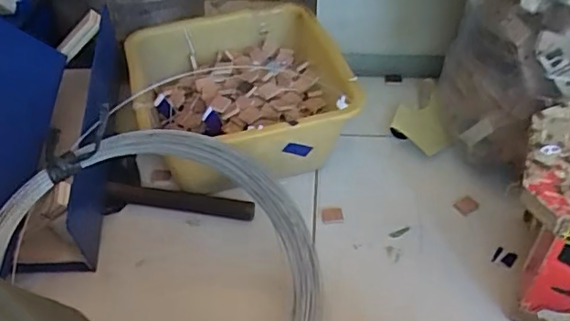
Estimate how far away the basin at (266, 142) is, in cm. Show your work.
Edge pixels: (135, 119), (353, 73)
True size: about 30.2 cm
Size in pixels = sqrt((353 - 135)^2 + (119 - 73)^2) = 223 px
Focal length: about 550 px
Depth = focal length * true size / size in pixels = 550 * 30.2 / 223 = 74.5 cm
